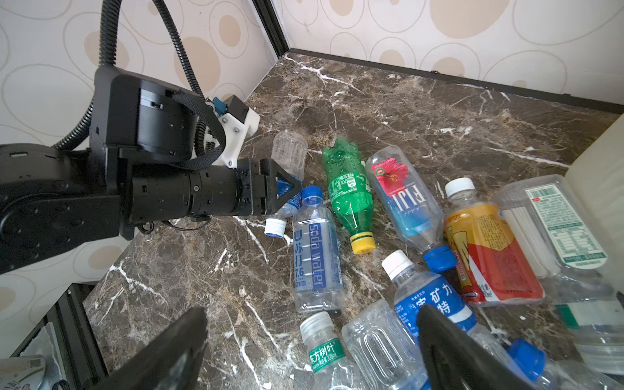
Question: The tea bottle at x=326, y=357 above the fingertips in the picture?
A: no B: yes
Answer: A

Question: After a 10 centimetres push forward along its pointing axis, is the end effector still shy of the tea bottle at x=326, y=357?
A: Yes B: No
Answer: B

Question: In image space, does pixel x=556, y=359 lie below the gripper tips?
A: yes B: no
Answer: A

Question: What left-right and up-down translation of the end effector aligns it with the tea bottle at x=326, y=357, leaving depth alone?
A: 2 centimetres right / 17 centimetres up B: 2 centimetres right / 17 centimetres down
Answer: B

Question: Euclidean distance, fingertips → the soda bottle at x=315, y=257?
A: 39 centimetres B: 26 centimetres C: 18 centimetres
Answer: C

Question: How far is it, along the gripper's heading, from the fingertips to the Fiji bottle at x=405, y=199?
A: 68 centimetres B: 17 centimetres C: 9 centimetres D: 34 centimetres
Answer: B

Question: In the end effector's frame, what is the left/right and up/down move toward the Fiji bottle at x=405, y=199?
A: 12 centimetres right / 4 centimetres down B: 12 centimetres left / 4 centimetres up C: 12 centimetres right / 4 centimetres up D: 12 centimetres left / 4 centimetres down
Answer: A

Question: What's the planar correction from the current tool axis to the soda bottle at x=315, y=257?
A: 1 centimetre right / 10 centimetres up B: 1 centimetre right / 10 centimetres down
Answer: B

